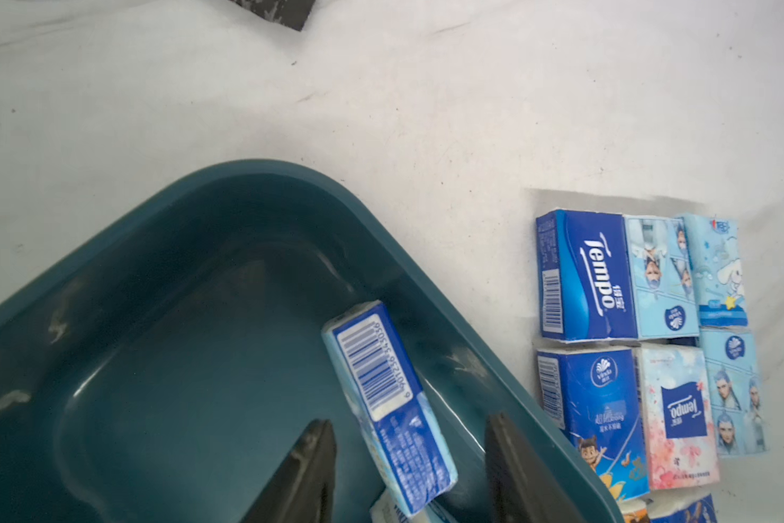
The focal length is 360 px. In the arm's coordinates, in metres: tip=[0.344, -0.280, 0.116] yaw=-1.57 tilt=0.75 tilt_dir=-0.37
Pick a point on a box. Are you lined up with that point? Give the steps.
Box: at (258, 168)
Where the gripper would land, going straight down: (358, 390)
Gap right in the image ≈ -0.043 m
Gap up in the image ≈ 0.076 m
Image right, in the arm's axes = (cos(yaw), sin(yaw)) = (cos(-1.57), sin(-1.57)) = (0.001, -1.000)
Image up, in the arm's axes = (-sin(yaw), cos(yaw)) = (1.000, 0.001)
Move = gap right · image right + gap up · image up = -0.043 · (0.001, -1.000) + 0.076 · (1.000, 0.001) = (0.076, 0.043) m
Goal = tip + move = (0.344, -0.280) + (0.076, 0.043) = (0.420, -0.237) m
Length of the move = √(0.076² + 0.043²) = 0.087 m
Lined up (within 0.02 m)? 0.087 ≥ 0.02, so no
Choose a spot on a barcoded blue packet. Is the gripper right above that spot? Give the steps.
Barcoded blue packet: at (386, 394)
Where the gripper would land, going straight down: (358, 390)
Gap right in the image ≈ 0.011 m
Gap up in the image ≈ -0.002 m
Image right, in the arm's axes = (cos(yaw), sin(yaw)) = (cos(-1.57), sin(-1.57)) = (0.001, -1.000)
Image up, in the arm's axes = (-sin(yaw), cos(yaw)) = (1.000, 0.001)
Move = gap right · image right + gap up · image up = 0.011 · (0.001, -1.000) + (-0.002) · (1.000, 0.001) = (-0.002, -0.011) m
Goal = tip + move = (0.344, -0.280) + (-0.002, -0.011) = (0.342, -0.291) m
Length of the move = √((-0.002)² + (-0.011)²) = 0.011 m
Lined up (within 0.02 m)? 0.011 < 0.02, so yes
